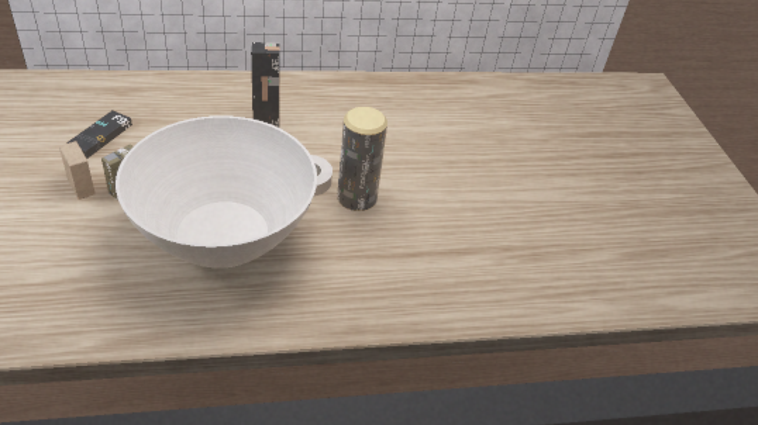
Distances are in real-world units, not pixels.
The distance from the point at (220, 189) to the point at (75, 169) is 17.2 centimeters.
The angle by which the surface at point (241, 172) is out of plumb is 35°.
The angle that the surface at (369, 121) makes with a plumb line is 89°.
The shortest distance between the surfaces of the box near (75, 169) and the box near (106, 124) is 3.1 centimeters.
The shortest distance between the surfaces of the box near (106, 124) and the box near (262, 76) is 16.9 centimeters.
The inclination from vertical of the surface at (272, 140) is 18°.
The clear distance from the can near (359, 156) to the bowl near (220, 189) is 4.4 centimeters.
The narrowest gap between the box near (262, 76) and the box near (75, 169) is 22.9 centimeters.
